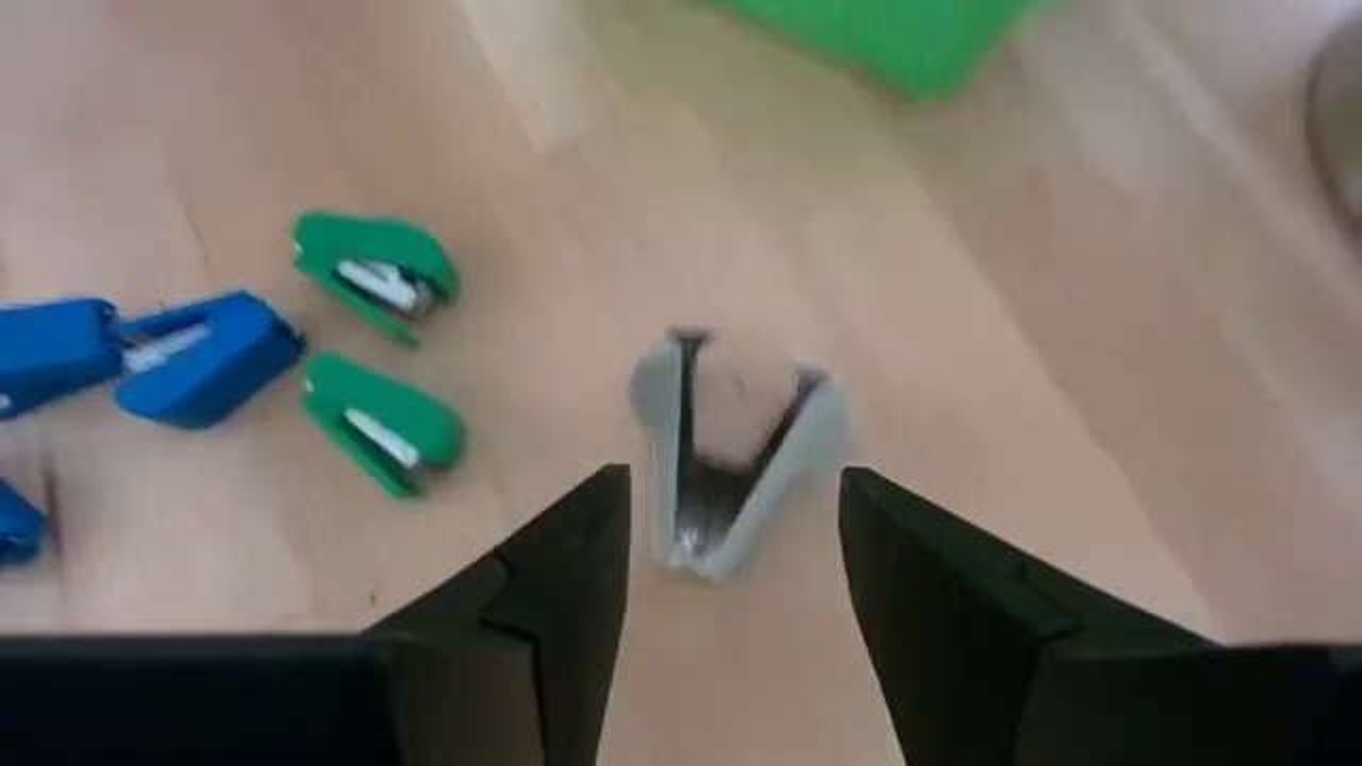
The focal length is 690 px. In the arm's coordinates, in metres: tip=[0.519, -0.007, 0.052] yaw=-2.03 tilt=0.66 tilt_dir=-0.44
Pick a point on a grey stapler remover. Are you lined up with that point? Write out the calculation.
Grey stapler remover: pixel (713, 515)
Spot straight below the gripper: (726, 536)
Gap right in the picture ≈ -0.003 m
Gap up in the picture ≈ 0.004 m
Picture right, in the arm's axes = (cos(yaw), sin(yaw)) = (cos(-2.03), sin(-2.03)) = (-0.443, -0.896)
Picture up, in the arm's axes = (-sin(yaw), cos(yaw)) = (0.896, -0.443)
Move = gap right × picture right + gap up × picture up = -0.003 × (-0.443, -0.896) + 0.004 × (0.896, -0.443) = (0.005, 0.001) m
Goal = tip + move = (0.519, -0.007) + (0.005, 0.001) = (0.524, -0.006) m
Distance to move = √(0.005² + 0.001²) = 0.005 m
Lined up (within 0.02 m)? 0.005 < 0.02, so yes
